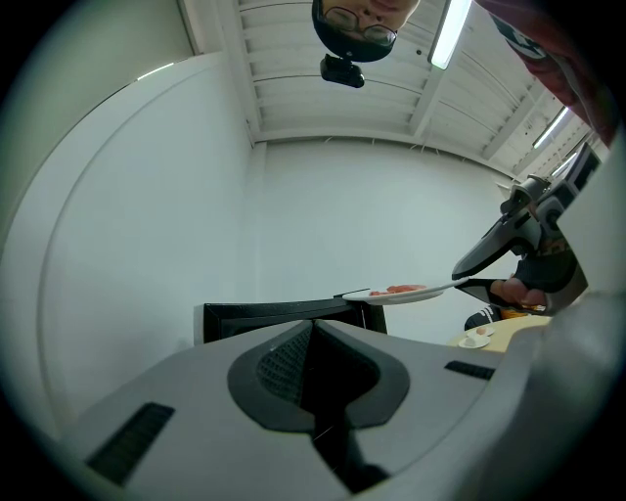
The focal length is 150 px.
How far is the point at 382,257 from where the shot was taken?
1160mm

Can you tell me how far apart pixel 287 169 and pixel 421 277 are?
1.641 metres

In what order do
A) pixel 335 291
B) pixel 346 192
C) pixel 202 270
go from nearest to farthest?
pixel 202 270 → pixel 335 291 → pixel 346 192

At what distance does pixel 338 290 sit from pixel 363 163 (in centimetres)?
134.3

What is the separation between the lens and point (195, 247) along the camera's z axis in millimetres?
587

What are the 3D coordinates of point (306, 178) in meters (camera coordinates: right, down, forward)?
(-0.067, -0.701, 1.375)

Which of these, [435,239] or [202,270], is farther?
[435,239]

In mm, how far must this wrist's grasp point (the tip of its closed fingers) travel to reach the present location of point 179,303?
696

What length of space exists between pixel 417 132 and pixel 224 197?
7.820ft

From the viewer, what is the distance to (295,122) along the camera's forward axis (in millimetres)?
1490

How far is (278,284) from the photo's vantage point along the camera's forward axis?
1097mm

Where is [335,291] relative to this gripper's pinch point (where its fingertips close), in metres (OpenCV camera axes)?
(0.163, 0.264, 0.975)

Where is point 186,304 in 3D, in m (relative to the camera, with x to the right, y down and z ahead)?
(-0.560, 0.245, 0.509)

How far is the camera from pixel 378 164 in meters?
1.443

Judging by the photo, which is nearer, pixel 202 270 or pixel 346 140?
pixel 202 270

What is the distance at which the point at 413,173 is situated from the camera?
1418mm

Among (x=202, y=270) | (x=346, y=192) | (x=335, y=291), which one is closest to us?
(x=202, y=270)

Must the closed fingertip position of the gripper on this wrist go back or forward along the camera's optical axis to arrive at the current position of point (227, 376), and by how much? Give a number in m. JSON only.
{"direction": "back", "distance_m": 0.066}

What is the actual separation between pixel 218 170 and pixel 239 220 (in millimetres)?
384

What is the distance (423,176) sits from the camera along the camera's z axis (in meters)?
1.411

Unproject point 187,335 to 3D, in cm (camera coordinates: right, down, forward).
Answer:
(-56.4, 38.5, 48.4)

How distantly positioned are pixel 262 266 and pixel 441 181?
2.252 meters

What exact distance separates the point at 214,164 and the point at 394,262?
1.450 m

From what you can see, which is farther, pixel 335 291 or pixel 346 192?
pixel 346 192

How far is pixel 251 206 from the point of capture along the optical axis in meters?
1.177

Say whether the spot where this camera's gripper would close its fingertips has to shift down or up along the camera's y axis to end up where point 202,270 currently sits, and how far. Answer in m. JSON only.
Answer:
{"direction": "down", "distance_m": 0.055}

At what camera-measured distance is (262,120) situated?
125.6 centimetres
